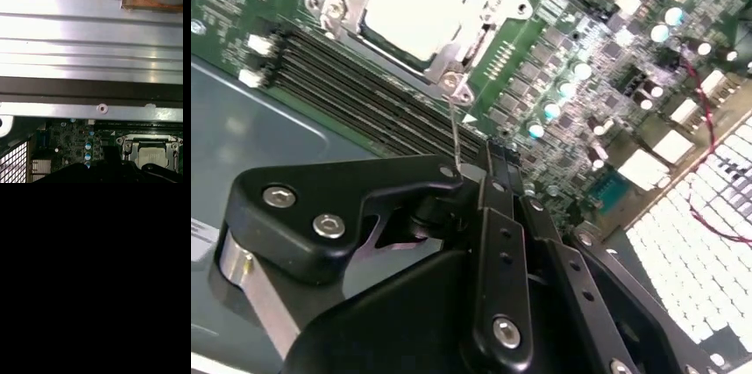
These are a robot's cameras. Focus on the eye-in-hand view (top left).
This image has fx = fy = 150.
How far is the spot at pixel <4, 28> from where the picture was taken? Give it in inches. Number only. 9.7
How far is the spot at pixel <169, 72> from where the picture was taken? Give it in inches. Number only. 9.8
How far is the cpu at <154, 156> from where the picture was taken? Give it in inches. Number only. 8.2
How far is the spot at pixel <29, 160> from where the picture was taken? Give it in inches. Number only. 7.4
